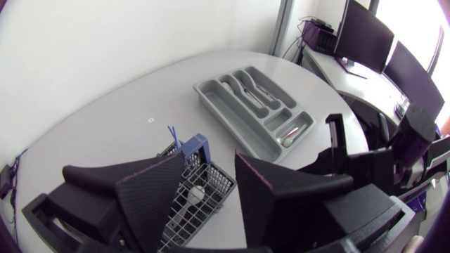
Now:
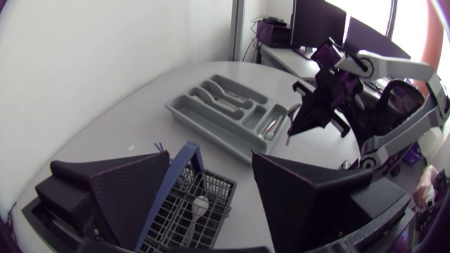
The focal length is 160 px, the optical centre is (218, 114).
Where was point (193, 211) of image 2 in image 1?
[187, 199]
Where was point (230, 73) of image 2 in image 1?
[266, 67]
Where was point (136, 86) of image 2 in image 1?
[170, 61]
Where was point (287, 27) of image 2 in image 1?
[334, 34]
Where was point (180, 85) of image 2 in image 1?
[213, 69]
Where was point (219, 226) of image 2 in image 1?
[206, 219]
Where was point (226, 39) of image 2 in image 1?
[271, 32]
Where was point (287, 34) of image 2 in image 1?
[332, 40]
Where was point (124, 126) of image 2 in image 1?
[149, 98]
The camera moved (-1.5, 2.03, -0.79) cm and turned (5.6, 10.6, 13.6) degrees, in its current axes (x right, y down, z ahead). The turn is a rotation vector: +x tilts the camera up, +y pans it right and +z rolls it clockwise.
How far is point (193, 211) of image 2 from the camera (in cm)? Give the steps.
Same point in image 1: (187, 199)
Lens distortion: too large to triangulate
Estimated depth: about 21.8 cm
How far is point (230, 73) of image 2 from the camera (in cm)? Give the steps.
Same point in image 1: (266, 67)
Lens distortion: small
Corrected for the turn = (266, 67) rotated by (-5.6, -10.6, -13.6) degrees = (225, 79)
Shift in y = 79 - 73 = 6 px, too small to triangulate
Estimated depth: about 82.0 cm
